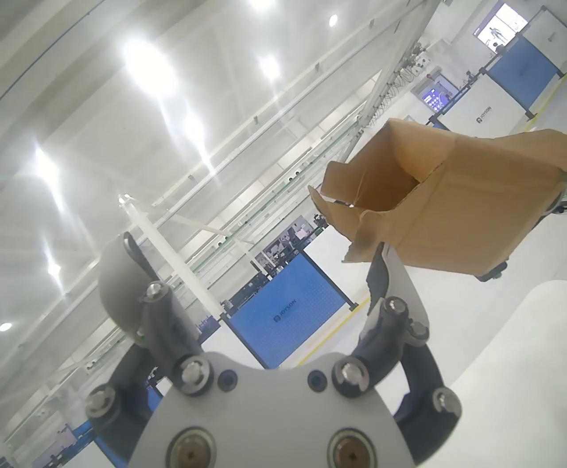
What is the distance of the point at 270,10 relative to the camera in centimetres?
296.1

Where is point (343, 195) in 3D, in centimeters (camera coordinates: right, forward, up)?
(6.4, 19.9, 3.6)

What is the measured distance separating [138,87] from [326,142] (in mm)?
4661

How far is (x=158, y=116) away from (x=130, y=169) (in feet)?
3.308

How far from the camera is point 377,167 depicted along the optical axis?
17.9 cm

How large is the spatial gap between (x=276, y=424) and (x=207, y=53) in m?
4.015

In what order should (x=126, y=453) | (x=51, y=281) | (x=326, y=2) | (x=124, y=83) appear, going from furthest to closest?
(x=51, y=281)
(x=326, y=2)
(x=124, y=83)
(x=126, y=453)

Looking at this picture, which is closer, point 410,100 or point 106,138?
point 106,138

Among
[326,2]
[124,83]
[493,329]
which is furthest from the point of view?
[326,2]

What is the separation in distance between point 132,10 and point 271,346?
4.432m

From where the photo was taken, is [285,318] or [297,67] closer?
[285,318]

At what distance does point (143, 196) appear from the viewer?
4034 mm

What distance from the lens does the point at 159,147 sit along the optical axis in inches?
140.36

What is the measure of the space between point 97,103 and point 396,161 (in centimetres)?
372.1

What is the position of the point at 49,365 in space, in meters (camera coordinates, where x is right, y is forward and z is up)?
(-5.287, 4.446, -3.082)

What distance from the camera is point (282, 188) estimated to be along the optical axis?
5805mm

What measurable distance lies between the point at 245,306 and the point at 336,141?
202.35 inches

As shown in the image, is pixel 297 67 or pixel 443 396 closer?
pixel 443 396

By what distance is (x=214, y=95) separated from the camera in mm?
3483

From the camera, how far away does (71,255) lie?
3.758 meters

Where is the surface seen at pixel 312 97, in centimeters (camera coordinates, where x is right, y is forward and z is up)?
(84.4, 469.8, 308.5)

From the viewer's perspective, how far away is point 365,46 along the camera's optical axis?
432.7cm

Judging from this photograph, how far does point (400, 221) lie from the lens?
12.5 cm
